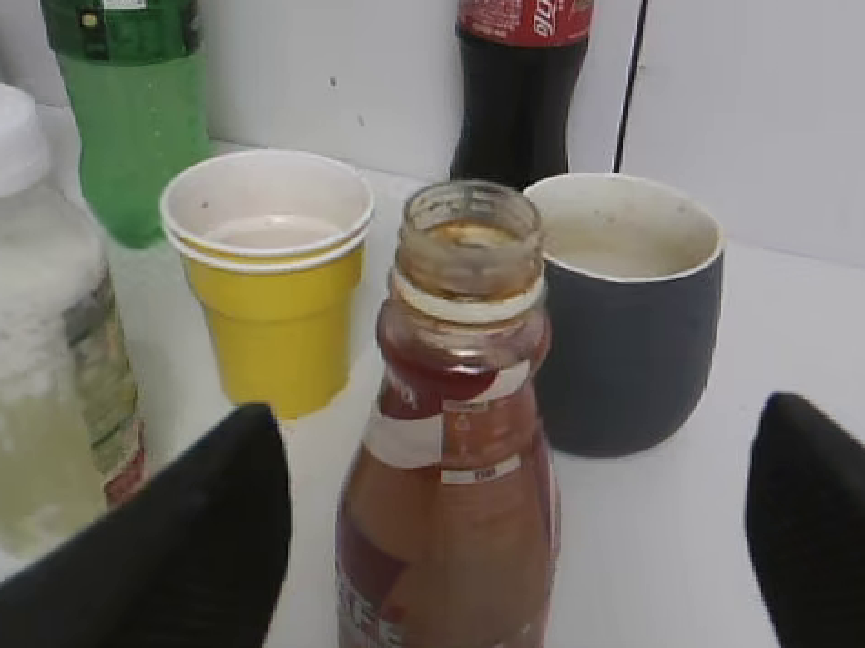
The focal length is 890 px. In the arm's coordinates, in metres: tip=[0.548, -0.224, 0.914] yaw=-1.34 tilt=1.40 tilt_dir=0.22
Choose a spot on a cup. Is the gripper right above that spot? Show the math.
Cup: at (632, 246)
Spot straight below the gripper: below the picture
Gap right in the picture ~ 0.055 m
Gap up in the picture ~ 0.217 m
Picture right, in the arm's axes = (cos(yaw), sin(yaw)) = (cos(-1.34), sin(-1.34)) = (0.229, -0.973)
Picture up, in the arm's axes = (-sin(yaw), cos(yaw)) = (0.973, 0.229)
Move = gap right * picture right + gap up * picture up = 0.055 * (0.229, -0.973) + 0.217 * (0.973, 0.229) = (0.224, -0.004) m
Target = tip + move = (0.548, -0.224) + (0.224, -0.004) = (0.772, -0.228) m
Length of the move = sqrt(0.224**2 + (-0.004)**2) = 0.224 m
Lined up (within 0.02 m)? 0.224 >= 0.02, so no
